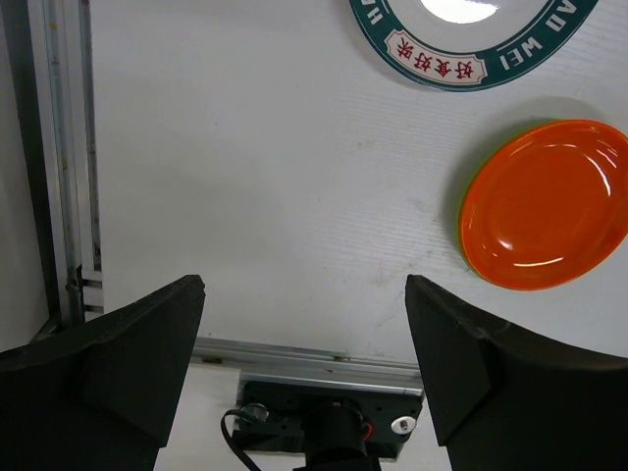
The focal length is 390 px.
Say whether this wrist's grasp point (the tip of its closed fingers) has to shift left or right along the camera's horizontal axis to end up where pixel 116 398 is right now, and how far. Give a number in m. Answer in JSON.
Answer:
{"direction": "left", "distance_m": 0.039}

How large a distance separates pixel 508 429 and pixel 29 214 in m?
0.42

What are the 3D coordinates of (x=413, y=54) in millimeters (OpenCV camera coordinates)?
(67, -129, 264)

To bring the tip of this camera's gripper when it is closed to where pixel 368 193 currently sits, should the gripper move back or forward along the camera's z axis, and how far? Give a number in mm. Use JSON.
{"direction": "forward", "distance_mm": 170}

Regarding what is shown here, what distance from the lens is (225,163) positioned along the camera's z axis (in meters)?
0.30

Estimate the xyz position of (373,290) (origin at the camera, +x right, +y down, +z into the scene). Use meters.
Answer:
(0.053, 0.047, 0.363)

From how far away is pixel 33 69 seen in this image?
300mm

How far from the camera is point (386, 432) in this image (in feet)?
1.47

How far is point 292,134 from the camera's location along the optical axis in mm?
295

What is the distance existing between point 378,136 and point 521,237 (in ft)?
0.53

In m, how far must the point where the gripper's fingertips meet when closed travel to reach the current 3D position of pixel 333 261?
0.20

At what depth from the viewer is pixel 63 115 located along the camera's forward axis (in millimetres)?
299

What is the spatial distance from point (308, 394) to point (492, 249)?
240 mm

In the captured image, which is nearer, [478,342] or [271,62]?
[478,342]

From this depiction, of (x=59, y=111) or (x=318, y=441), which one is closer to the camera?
(x=59, y=111)

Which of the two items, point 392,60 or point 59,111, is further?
point 59,111

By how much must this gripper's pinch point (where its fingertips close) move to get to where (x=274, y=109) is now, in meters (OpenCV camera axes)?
(-0.026, -0.114, 0.136)

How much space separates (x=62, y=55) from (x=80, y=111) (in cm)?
4.0

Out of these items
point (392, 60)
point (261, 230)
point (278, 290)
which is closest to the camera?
point (392, 60)

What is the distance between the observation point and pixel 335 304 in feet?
1.21

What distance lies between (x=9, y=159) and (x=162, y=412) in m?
0.32

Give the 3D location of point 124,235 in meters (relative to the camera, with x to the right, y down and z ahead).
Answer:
(-0.163, -0.004, 0.324)

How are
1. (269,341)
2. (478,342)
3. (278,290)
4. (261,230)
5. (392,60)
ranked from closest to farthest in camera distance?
(478,342), (392,60), (261,230), (278,290), (269,341)

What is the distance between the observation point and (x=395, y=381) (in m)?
0.42

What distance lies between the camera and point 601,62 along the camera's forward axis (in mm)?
285

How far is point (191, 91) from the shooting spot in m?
0.28

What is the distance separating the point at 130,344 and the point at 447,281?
32.1 cm
